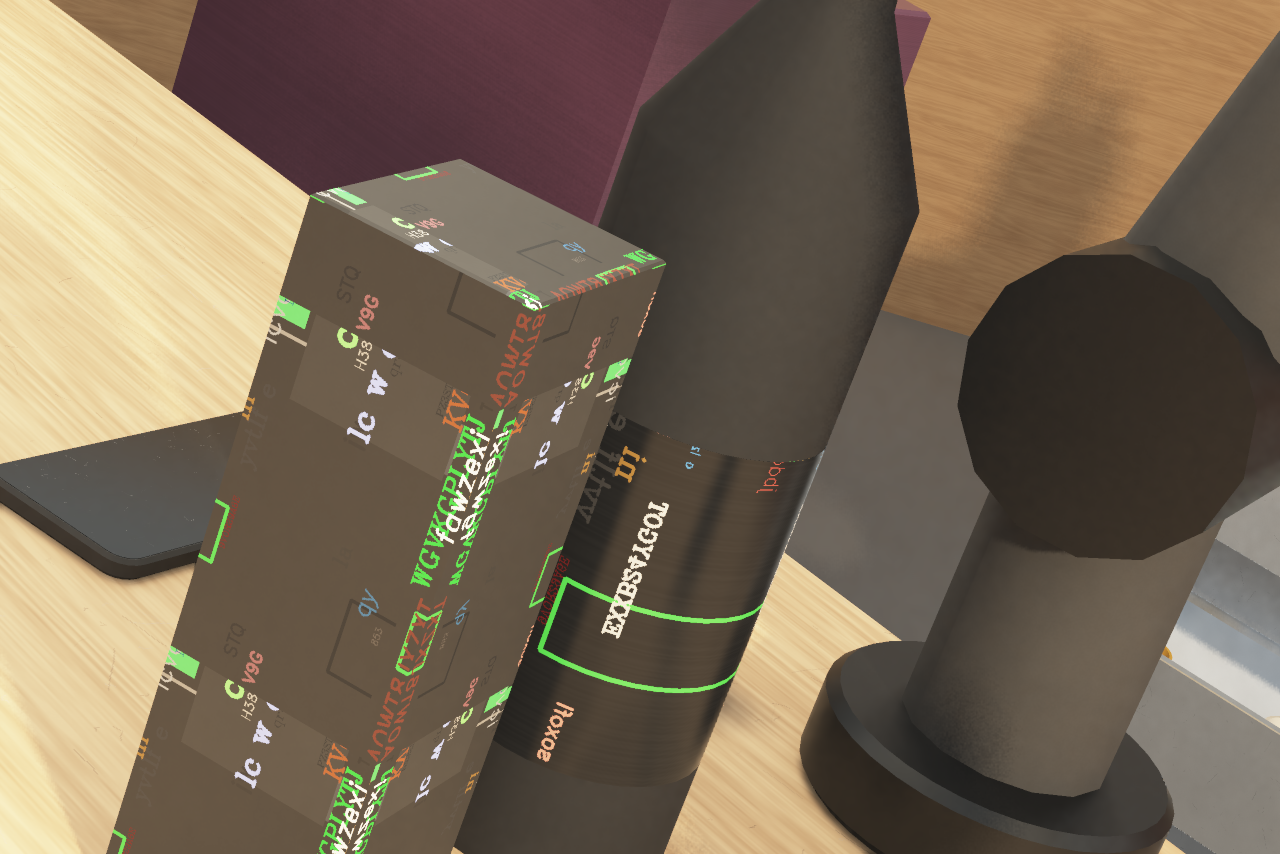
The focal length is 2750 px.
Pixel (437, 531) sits 70.1 centimeters from the camera.
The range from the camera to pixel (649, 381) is 79.3 centimeters.
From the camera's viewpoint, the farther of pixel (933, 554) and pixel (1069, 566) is pixel (933, 554).
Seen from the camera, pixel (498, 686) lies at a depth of 78.2 centimeters.
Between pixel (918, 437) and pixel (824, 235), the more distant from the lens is pixel (918, 437).
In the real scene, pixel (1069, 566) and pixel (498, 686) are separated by 22.9 centimeters, point to point.
